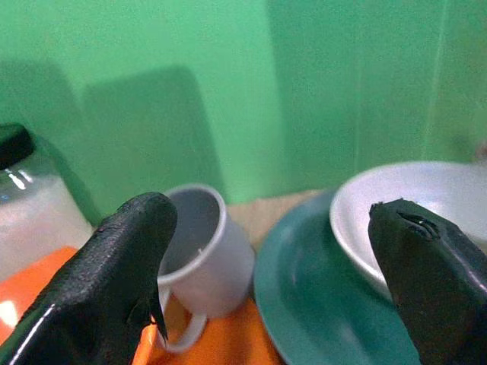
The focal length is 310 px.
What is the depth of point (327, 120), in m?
0.341
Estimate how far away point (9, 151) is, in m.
0.283
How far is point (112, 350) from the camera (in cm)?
6.6
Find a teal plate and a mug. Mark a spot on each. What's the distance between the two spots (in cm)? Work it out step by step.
Teal plate: pixel (323, 315), depth ~ 22.5 cm
Mug: pixel (208, 260), depth ~ 19.5 cm
Gap across the image ~ 9.3 cm
Depth gap = 22.5 - 19.5 = 3.0 cm
Straight-line distance = sqrt(gap across the image**2 + depth gap**2) = sqrt(9.3**2 + 3.0**2) = 9.8 cm
